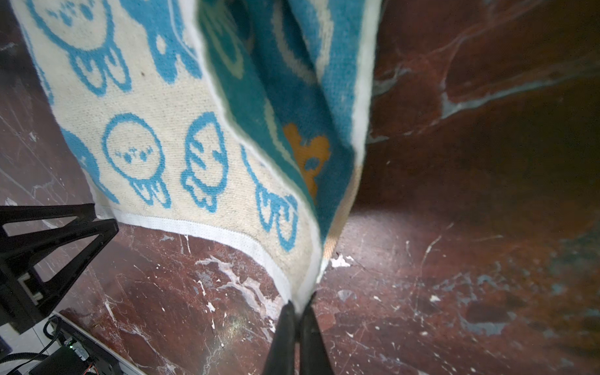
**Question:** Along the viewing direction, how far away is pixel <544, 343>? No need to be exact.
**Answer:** Estimated at 0.11 m.

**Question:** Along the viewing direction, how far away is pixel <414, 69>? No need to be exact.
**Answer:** Estimated at 0.09 m.

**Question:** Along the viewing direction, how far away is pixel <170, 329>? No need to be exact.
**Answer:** Estimated at 0.25 m.

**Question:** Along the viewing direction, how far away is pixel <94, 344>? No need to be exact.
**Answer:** Estimated at 0.39 m.

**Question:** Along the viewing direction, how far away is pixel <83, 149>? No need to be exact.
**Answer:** Estimated at 0.17 m.

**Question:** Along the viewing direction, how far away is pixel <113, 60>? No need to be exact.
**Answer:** Estimated at 0.13 m.

